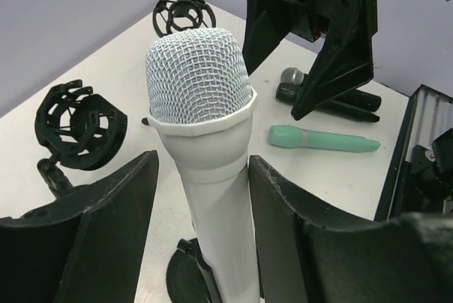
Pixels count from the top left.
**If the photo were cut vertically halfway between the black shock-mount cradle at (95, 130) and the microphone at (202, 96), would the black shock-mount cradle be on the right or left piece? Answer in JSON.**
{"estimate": "left"}

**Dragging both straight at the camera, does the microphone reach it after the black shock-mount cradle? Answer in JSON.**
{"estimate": "no"}

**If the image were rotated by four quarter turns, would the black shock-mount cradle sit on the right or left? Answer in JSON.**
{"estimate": "left"}

